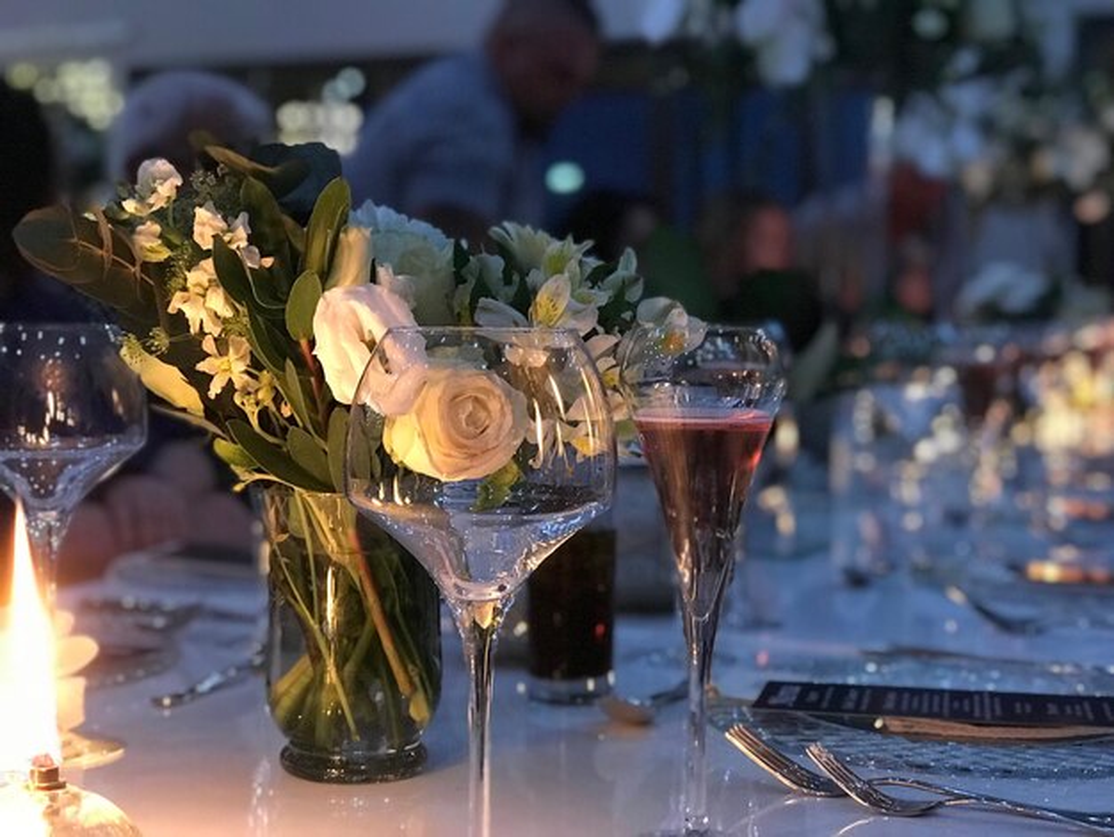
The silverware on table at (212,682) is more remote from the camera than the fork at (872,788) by 246 millimeters.
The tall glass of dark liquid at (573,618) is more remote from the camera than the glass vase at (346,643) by 185 millimeters.
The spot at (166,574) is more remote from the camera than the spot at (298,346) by 656 millimeters.
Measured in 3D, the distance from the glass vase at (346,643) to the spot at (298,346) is 153 millimeters.
